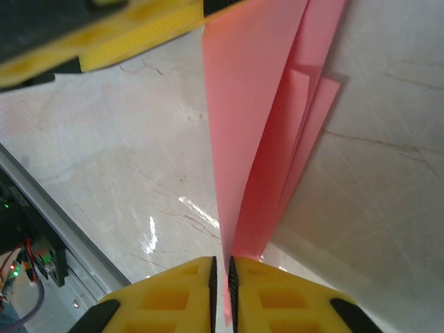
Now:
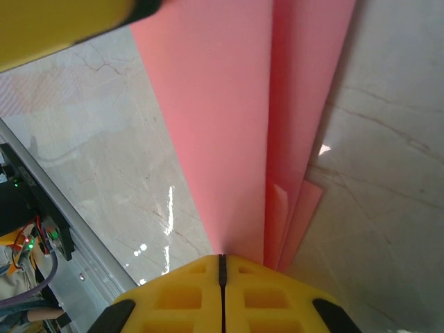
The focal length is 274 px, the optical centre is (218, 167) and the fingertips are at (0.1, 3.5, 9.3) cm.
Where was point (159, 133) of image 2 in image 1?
[204, 130]
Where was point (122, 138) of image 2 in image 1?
[155, 140]
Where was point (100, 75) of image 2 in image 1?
[137, 77]
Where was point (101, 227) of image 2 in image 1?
[111, 241]
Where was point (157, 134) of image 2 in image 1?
[201, 132]
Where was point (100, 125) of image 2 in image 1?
[129, 129]
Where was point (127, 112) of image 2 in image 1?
[167, 112]
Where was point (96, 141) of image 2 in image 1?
[120, 147]
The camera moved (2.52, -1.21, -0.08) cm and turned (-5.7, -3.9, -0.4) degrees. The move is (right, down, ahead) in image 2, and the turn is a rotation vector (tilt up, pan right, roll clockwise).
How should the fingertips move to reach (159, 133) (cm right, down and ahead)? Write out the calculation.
Match in image 1: (204, 130)
Lens distortion: small
Without the rotation = (204, 130) rotated by (5.7, 3.9, 0.4) degrees = (223, 102)
Shift in x = 223 − 159 = 64 px
Pixels from centre = 223 − 218 = 5 px
Depth = (focal length × move right − pixels from centre × move ahead) ÷ shift = (274 × 2.52 − 5 × (-0.08)) ÷ 64 = (690.48 − (-0.4)) ÷ 64 = 690.88 ÷ 64 = 10.8 cm
Right of the camera = (x − centre x) × depth ÷ focal length = (159 − 218) × 10.8 ÷ 274 = -2.3 cm
Down from the camera = (y − centre y) × depth ÷ focal length = (133 − 167) × 10.8 ÷ 274 = -1.3 cm
From the fingertips = (right, down, depth) − fingertips = (-2.3, -1.3, 10.8) − (0.1, 3.5, 9.3) = (-2.4, -4.8, 1.5) cm
Between the fingers? no
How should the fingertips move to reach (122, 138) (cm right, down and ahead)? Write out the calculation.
Match in image 1: (155, 140)
Lens distortion: small
Without the rotation = (155, 140) rotated by (5.7, 3.9, 0.4) degrees = (174, 112)
Shift in x = 174 − 122 = 52 px
Pixels from centre = 174 − 218 = -44 px
Depth = (focal length × move right − pixels from centre × move ahead) ÷ shift = (274 × 2.52 − (-44) × (-0.08)) ÷ 52 = (690.48 − 3.52) ÷ 52 = 686.96 ÷ 52 = 13.2 cm
Right of the camera = (x − centre x) × depth ÷ focal length = (122 − 218) × 13.2 ÷ 274 = -4.6 cm
Down from the camera = (y − centre y) × depth ÷ focal length = (138 − 167) × 13.2 ÷ 274 = -1.4 cm
From the fingertips = (right, down, depth) − fingertips = (-4.6, -1.4, 13.2) − (0.1, 3.5, 9.3) = (-4.7, -4.9, 3.9) cm
Between the fingers? no
